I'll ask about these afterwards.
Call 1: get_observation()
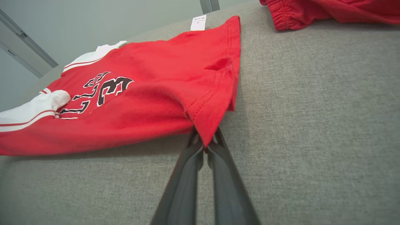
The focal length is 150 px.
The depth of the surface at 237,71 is 16.9cm.
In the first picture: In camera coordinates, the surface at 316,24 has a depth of 18.6cm.
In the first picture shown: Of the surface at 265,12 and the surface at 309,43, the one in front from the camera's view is the surface at 309,43.
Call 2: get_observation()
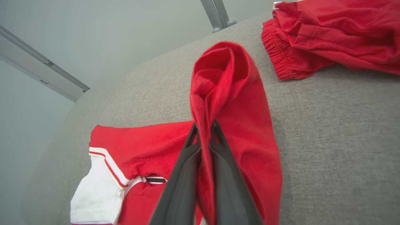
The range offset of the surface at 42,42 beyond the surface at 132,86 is 33.2cm.
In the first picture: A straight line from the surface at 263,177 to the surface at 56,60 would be 115.6cm long.
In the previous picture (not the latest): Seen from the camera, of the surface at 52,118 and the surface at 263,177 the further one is the surface at 52,118.
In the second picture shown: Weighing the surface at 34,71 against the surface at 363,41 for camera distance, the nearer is the surface at 363,41.
